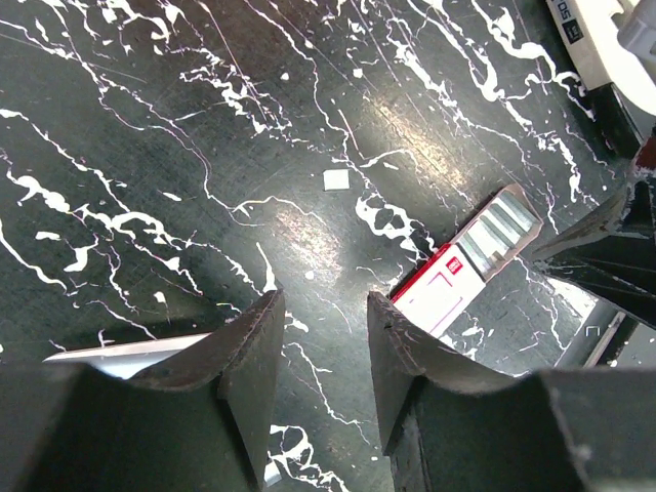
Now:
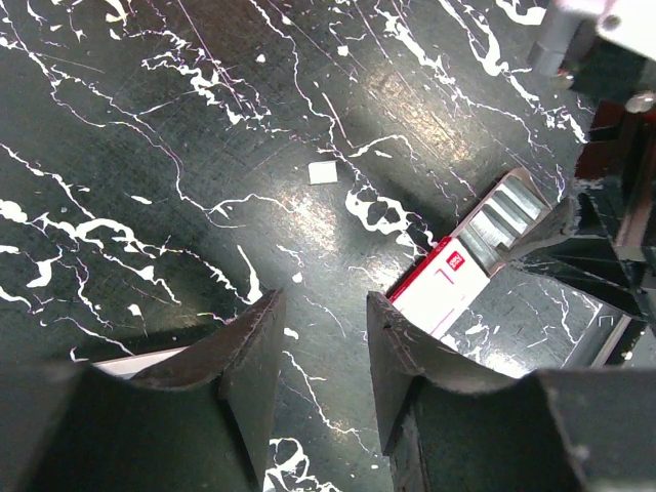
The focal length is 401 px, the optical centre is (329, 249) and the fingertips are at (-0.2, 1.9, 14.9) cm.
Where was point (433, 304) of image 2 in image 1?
[432, 306]
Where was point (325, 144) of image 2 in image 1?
[339, 154]
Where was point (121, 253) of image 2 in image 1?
[151, 244]
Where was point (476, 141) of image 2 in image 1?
[474, 159]
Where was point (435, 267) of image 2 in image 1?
[435, 270]
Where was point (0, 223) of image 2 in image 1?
[45, 212]
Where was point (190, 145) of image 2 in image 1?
[218, 149]
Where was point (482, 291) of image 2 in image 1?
[477, 295]
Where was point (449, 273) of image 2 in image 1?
[448, 276]
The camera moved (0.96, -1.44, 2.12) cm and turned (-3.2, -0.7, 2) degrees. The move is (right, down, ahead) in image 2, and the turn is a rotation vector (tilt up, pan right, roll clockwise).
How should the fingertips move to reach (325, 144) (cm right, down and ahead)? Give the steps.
Match in image 1: (339, 154)
Lens distortion: small
Corrected for the turn = (339, 154) rotated by (3.2, 0.7, -2) degrees = (340, 130)
Disparity in x = 340 − 325 = 15 px
Pixels from centre = 340 − 329 = 11 px
Depth = (focal length × move right − pixels from centre × move ahead) ÷ disparity = (401 × 0.96 − 11 × 2.12) ÷ 15 = (384.96 − 23.32) ÷ 15 = 361.64 ÷ 15 = 24.1 cm
Right of the camera = (x − centre x) × depth ÷ focal length = (325 − 329) × 24.1 ÷ 401 = -0.2 cm
Down from the camera = (y − centre y) × depth ÷ focal length = (144 − 249) × 24.1 ÷ 401 = -6.3 cm
From the fingertips = (right, down, depth) − fingertips = (-0.2, -6.3, 24.1) − (-0.2, 1.9, 14.9) = (0.0, -8.2, 9.2) cm
Would closing now pinch that exact spot? no
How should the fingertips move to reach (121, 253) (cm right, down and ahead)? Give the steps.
Match in image 1: (151, 244)
Lens distortion: small
Corrected for the turn = (151, 244) rotated by (3.2, 0.7, -2) degrees = (156, 228)
Disparity in x = 156 − 121 = 35 px
Pixels from centre = 156 − 329 = -173 px
Depth = (focal length × move right − pixels from centre × move ahead) ÷ disparity = (401 × 0.96 − (-173) × 2.12) ÷ 35 = (384.96 − (-366.76)) ÷ 35 = 751.72 ÷ 35 = 21.5 cm
Right of the camera = (x − centre x) × depth ÷ focal length = (121 − 329) × 21.5 ÷ 401 = -11.2 cm
Down from the camera = (y − centre y) × depth ÷ focal length = (253 − 249) × 21.5 ÷ 401 = 0.2 cm
From the fingertips = (right, down, depth) − fingertips = (-11.2, 0.2, 21.5) − (-0.2, 1.9, 14.9) = (-11.0, -1.7, 6.6) cm
Would closing now pinch that exact spot? no
